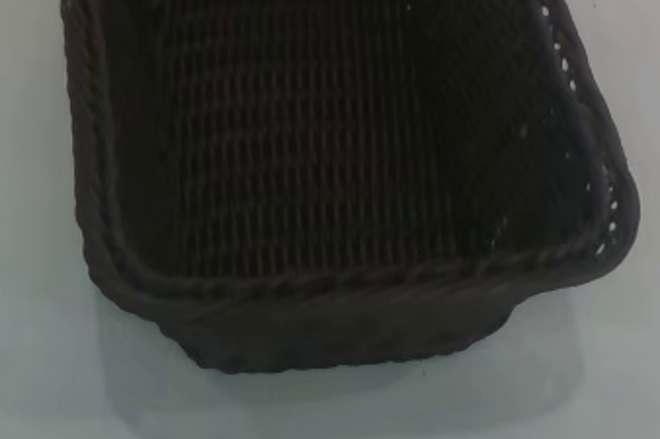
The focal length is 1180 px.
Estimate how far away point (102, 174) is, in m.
0.421
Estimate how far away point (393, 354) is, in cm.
48.4
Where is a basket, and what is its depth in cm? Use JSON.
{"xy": [348, 149], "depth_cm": 54.2}
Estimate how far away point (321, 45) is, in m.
0.575
